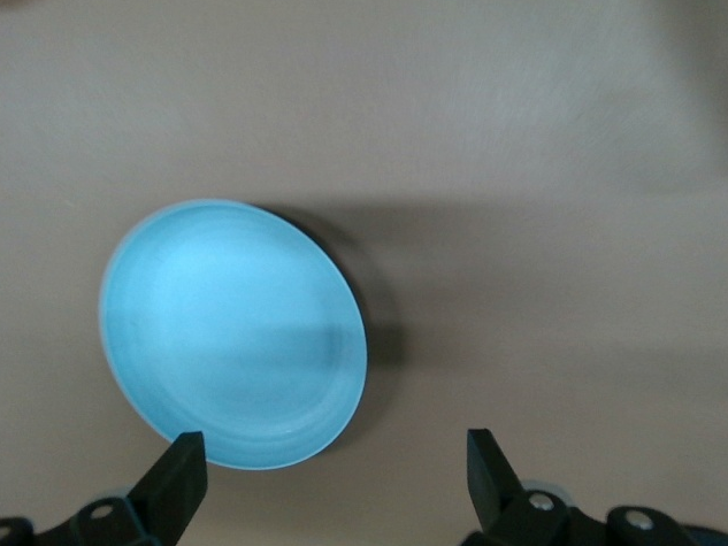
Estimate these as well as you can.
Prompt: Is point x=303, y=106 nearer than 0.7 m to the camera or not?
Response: yes

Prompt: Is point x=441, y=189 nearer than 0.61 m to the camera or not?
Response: yes

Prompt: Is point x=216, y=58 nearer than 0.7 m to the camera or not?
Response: yes

